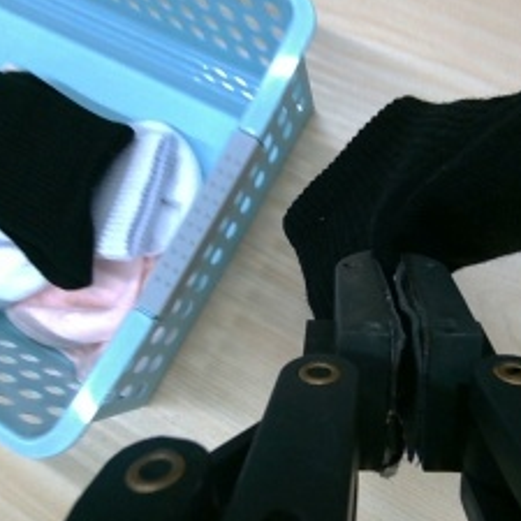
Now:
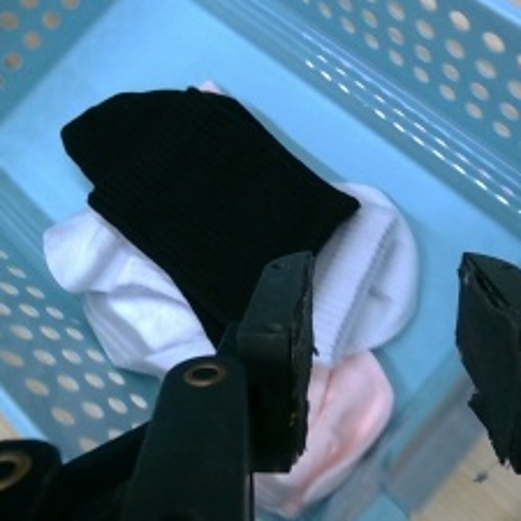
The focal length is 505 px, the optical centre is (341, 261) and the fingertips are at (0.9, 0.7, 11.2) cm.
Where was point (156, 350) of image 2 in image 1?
out of view
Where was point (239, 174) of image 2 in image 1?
[31, 126]
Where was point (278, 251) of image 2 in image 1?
[73, 179]
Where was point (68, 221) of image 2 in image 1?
out of view
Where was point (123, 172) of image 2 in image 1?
out of view
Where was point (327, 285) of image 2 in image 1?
[118, 198]
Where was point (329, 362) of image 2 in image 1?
[128, 255]
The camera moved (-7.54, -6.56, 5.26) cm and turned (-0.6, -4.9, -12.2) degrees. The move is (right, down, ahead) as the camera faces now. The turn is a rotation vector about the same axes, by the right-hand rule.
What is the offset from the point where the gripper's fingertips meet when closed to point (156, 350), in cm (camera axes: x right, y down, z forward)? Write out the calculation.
In image 1: out of view, so can't triangulate
Depth by eye ≈ 22.2 cm
Right of the camera = (x - centre x) * depth / focal length = (156 - 341) * 22.2 / 505 = -8.1 cm
Down from the camera = (y - centre y) * depth / focal length = (350 - 261) * 22.2 / 505 = 3.9 cm
From the fingertips = (right, down, depth) - fingertips = (-8.1, 3.9, 22.2) - (0.9, 0.7, 11.2) = (-9.0, 3.2, 11.0) cm
If I closed now, would that point be between the fingertips? no
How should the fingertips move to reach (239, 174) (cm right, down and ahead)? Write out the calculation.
In image 1: (31, 126)
Lens distortion: small
With the camera's turn undone = (31, 126) rotated by (0.6, 4.9, 12.2) degrees = (120, 71)
Shift in x = 120 - 239 = -119 px
Pixels from centre = 120 - 341 = -221 px
Depth = (focal length * move right - pixels from centre * move ahead) / shift = (505 * (-7.54) - (-221) * 5.26) / (-119) = (-3807.7 - (-1162.46)) / (-119) = -2645.24 / (-119) = 22.2 cm
Right of the camera = (x - centre x) * depth / focal length = (239 - 341) * 22.2 / 505 = -4.5 cm
Down from the camera = (y - centre y) * depth / focal length = (174 - 261) * 22.2 / 505 = -3.8 cm
From the fingertips = (right, down, depth) - fingertips = (-4.5, -3.8, 22.2) - (0.9, 0.7, 11.2) = (-5.4, -4.5, 11.0) cm
If I closed now, would that point be between the fingertips? no
